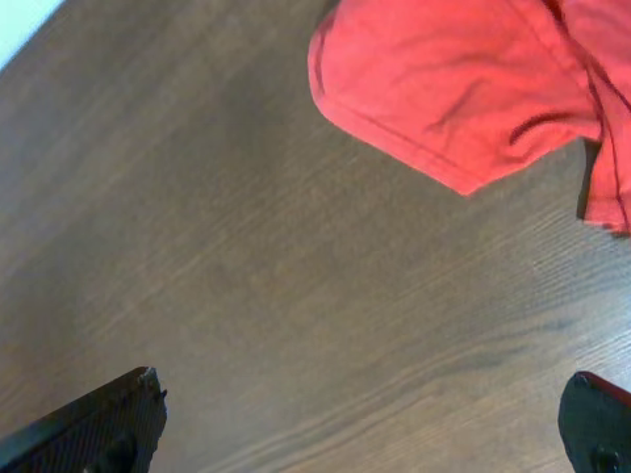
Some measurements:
Input: Approach-axis distance from fingertips to the red T-shirt at x=466, y=83, please.
Output: about 8.5 in
Input: Where do I need to move, side to side and up and down, to be pointing at the red T-shirt at x=466, y=83?
Output: right: 2.6 in; up: 1.8 in
